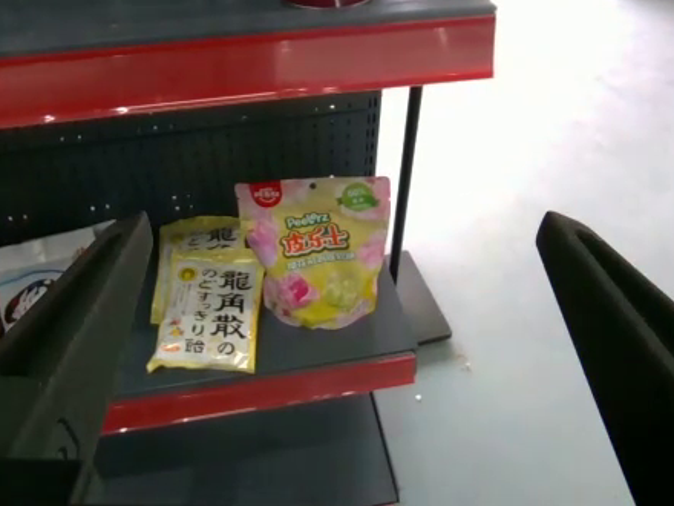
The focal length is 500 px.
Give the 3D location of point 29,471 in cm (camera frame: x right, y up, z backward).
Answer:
(-3.8, -2.7, -6.0)

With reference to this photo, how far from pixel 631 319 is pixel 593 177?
1.852 metres

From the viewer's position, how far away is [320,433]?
1.036 metres

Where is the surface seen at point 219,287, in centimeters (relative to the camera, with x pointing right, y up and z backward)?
(-16.1, -4.8, -68.5)

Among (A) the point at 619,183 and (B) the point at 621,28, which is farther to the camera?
(B) the point at 621,28

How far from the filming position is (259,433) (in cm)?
102.3

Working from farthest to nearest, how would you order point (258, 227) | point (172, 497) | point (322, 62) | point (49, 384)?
point (172, 497) > point (258, 227) > point (322, 62) > point (49, 384)

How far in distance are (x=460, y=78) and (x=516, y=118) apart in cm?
173.2

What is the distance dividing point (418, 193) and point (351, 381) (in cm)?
108.3

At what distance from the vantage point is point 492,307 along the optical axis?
135.9 cm

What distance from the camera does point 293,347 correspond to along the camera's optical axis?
65.1cm

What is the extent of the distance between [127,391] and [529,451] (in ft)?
2.876

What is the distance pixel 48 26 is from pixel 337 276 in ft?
1.323

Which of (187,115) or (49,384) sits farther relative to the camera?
(187,115)

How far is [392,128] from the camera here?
1.892m

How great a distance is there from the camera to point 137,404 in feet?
1.963

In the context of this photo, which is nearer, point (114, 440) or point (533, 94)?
point (114, 440)

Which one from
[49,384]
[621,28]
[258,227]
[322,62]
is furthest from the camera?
[621,28]

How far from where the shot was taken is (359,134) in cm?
76.3

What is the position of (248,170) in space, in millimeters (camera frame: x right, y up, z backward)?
(-135, 125, -764)

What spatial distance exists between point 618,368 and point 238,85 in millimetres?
283

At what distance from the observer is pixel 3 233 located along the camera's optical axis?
2.431 feet

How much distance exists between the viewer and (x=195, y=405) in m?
0.615
